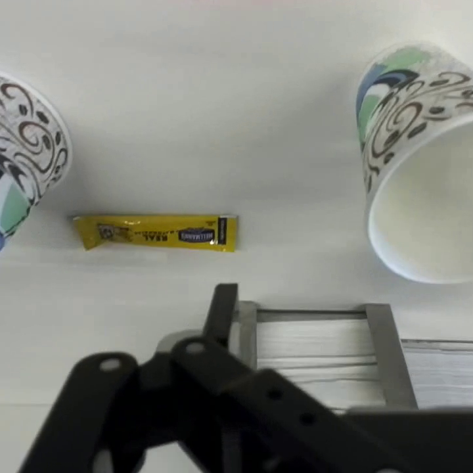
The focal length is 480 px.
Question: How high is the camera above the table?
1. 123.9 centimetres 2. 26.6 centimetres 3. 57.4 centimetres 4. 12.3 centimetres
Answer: 2

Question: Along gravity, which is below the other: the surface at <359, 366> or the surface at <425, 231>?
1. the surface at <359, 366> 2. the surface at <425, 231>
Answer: 1

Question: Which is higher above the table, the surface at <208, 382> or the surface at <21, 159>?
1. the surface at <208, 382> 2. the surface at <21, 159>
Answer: 1

